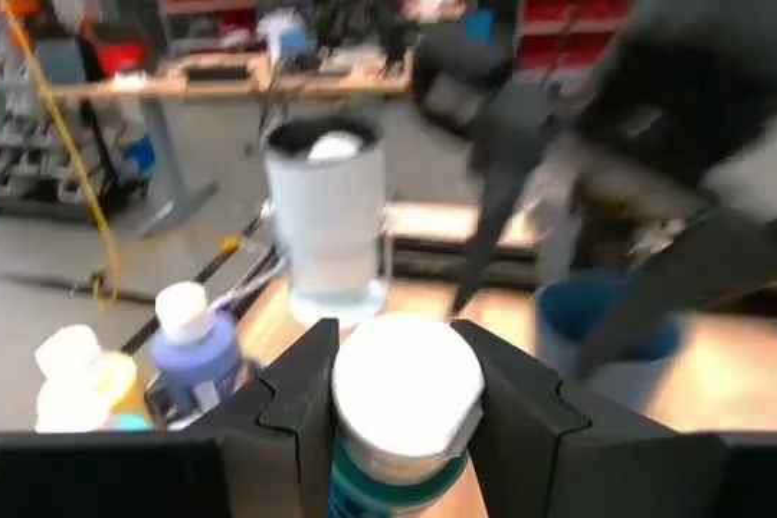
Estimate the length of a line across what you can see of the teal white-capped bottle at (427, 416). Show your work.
Physical size ≈ 2.6 cm
Edge pixels: (337, 415), (480, 417)
Size in pixels = √((480 - 337)² + (417 - 415)²) = 143 px
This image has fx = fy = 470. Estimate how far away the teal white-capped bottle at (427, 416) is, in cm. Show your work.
Distance from the camera = focal length · physical size / size in pixels = 470 · 2.6 / 143 = 8.5 cm
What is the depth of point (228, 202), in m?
2.77
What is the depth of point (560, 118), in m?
0.18
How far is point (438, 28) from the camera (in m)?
0.20
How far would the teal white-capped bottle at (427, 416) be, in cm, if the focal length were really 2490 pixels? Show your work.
Distance from the camera = focal length · physical size / size in pixels = 2490 · 2.6 / 143 = 45.3 cm
